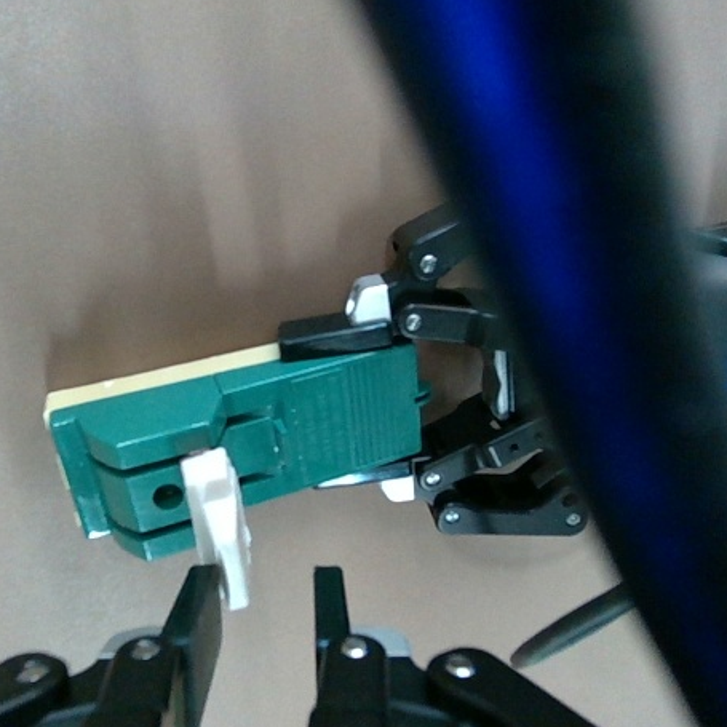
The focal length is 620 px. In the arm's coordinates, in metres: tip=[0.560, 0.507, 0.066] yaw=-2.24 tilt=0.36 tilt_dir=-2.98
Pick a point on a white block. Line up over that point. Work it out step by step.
White block: pixel (219, 531)
Spot straight below the gripper: (263, 595)
Offset right in the picture ≈ -0.011 m
Offset up in the picture ≈ 0.018 m
Picture right, in the arm's axes = (cos(yaw), sin(yaw)) = (cos(-2.24), sin(-2.24)) = (-0.620, -0.784)
Picture up, in the arm's axes = (-sin(yaw), cos(yaw)) = (0.784, -0.620)
Move = offset right × picture right + offset up × picture up = -0.011 × (-0.620, -0.784) + 0.018 × (0.784, -0.620) = (0.021, -0.003) m
Target = tip + move = (0.560, 0.507) + (0.021, -0.003) = (0.581, 0.504) m
Distance to move = √(0.021² + (-0.003)²) = 0.021 m
Lined up already (within 0.02 m)? 0.021 ≥ 0.02, so no
